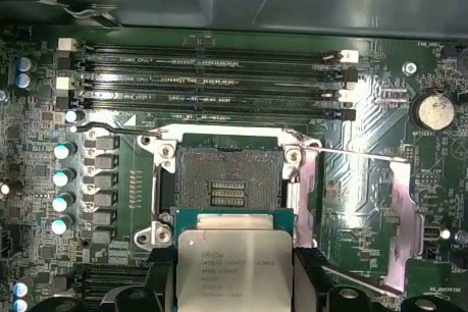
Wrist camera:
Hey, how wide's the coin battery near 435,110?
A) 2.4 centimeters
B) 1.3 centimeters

A

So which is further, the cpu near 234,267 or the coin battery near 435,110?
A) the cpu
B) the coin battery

B

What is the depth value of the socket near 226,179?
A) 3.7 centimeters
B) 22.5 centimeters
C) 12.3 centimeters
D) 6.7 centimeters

B

